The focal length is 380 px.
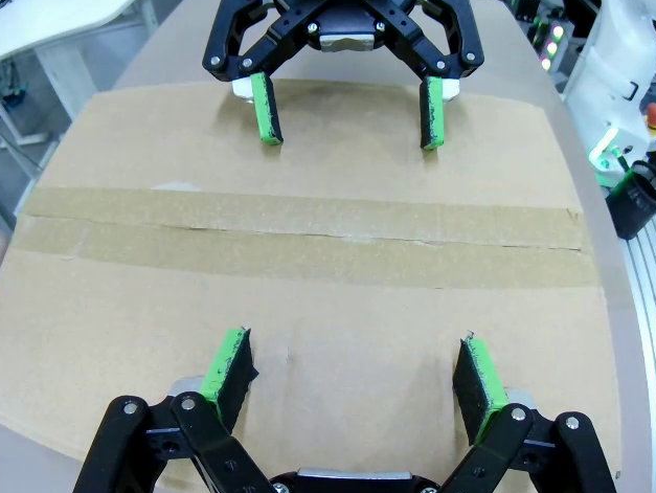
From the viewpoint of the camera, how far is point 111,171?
0.209 metres

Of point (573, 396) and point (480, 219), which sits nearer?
point (573, 396)

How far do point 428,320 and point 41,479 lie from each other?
30.6 cm

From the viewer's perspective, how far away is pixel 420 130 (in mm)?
221

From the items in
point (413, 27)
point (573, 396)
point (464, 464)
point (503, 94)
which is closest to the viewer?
point (464, 464)

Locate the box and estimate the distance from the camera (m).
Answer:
(307, 173), 0.202 m

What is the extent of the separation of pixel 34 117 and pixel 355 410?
2.512 meters

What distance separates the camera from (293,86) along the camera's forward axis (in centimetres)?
24.4

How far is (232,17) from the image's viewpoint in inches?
7.40

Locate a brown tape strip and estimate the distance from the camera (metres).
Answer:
(307, 239), 0.181 metres

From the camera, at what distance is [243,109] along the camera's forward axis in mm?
232

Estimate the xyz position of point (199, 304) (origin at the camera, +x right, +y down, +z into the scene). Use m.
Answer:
(-0.059, 0.026, 0.165)

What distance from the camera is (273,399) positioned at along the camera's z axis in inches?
5.65

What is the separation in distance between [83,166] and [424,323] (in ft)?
0.743

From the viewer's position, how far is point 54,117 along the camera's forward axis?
1.701m

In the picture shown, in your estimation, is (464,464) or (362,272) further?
(362,272)

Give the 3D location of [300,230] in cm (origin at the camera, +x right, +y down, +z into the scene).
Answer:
(-1.3, -0.8, 18.4)

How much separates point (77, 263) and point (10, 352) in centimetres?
6.6

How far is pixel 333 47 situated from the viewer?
0.201 metres
